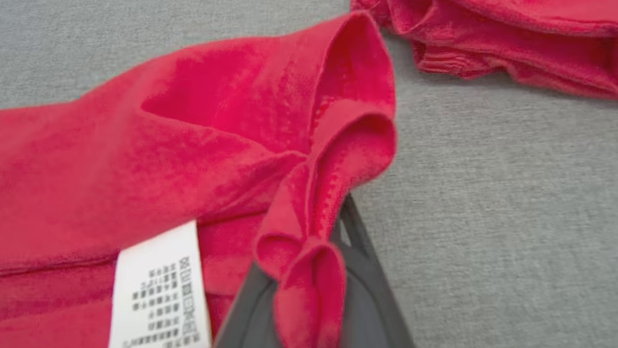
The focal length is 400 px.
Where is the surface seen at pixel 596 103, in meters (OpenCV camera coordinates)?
(0.125, -0.031, 0.169)

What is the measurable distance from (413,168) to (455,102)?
0.134 ft

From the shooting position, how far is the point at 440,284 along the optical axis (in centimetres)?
13.7

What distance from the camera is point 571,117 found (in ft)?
0.54

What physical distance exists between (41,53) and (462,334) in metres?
0.25

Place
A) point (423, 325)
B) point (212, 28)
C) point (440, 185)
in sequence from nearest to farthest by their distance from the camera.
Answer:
1. point (423, 325)
2. point (440, 185)
3. point (212, 28)

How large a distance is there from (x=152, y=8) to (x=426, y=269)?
0.21m

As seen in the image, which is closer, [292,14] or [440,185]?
[440,185]

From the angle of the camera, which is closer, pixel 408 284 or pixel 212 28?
pixel 408 284

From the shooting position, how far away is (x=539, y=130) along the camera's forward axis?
0.538 feet

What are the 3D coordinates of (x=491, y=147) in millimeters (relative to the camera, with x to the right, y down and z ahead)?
(75, -11, 161)

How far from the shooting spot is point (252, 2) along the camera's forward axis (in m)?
0.22

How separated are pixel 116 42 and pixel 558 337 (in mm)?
240

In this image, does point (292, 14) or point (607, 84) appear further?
point (292, 14)

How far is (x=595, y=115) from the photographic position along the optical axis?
0.17m

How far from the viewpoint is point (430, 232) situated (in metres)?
0.15

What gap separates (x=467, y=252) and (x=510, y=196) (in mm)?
30

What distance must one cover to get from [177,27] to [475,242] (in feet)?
0.61

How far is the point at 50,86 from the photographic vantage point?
19.8cm

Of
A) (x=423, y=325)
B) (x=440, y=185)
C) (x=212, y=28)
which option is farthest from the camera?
(x=212, y=28)

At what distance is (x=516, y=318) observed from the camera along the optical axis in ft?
0.43

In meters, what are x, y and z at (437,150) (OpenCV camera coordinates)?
(0.053, -0.010, 0.163)

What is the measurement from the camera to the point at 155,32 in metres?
0.21
